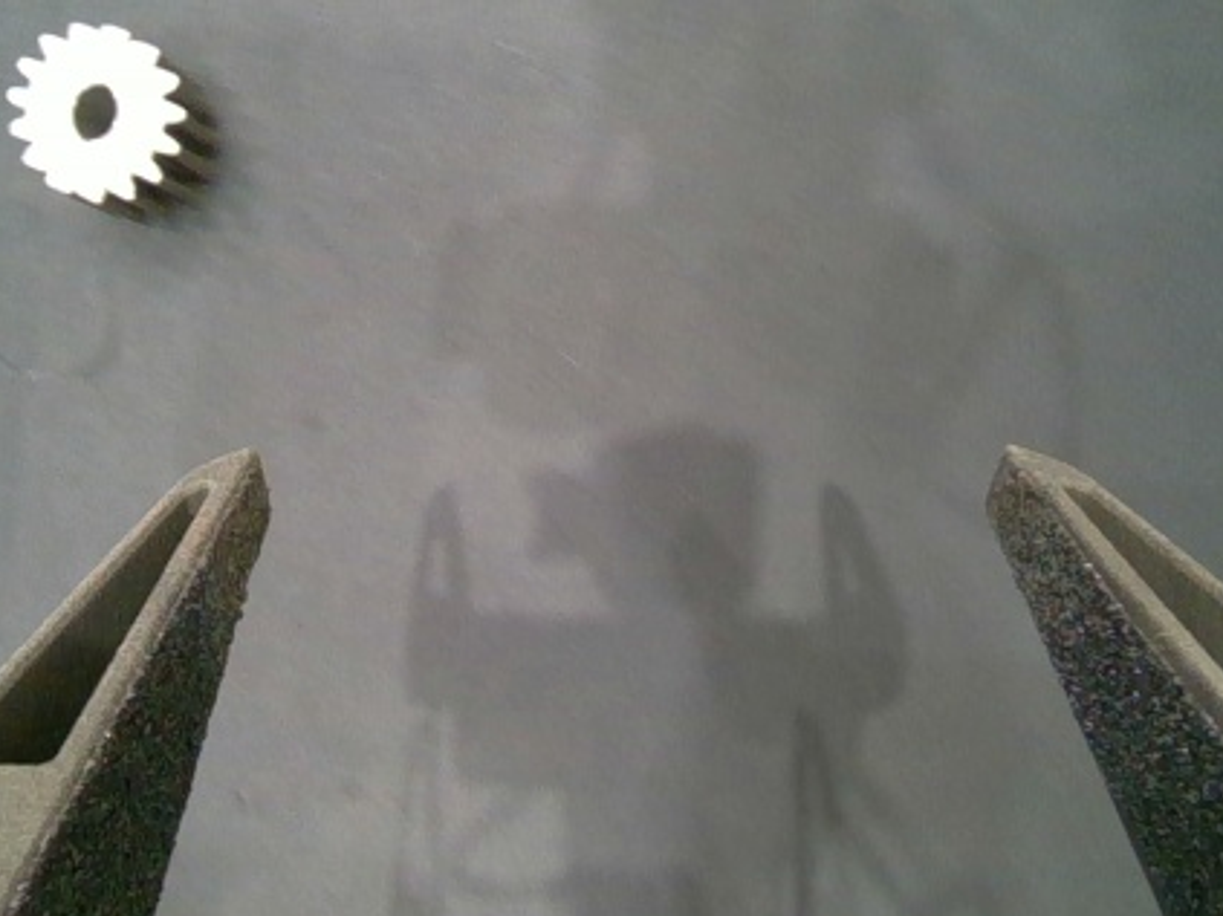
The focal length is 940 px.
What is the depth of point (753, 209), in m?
0.241
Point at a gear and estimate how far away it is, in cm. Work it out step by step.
Pixel: (114, 125)
Opposite edges: (49, 184), (166, 67)
Size in pixels = sqrt((166 - 49)^2 + (184 - 67)^2) = 165 px
Real size: about 4.1 cm
Depth = focal length * real size / size in pixels = 940 * 4.1 / 165 = 23.4 cm
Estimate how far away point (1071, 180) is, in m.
0.234
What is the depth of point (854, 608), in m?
0.247
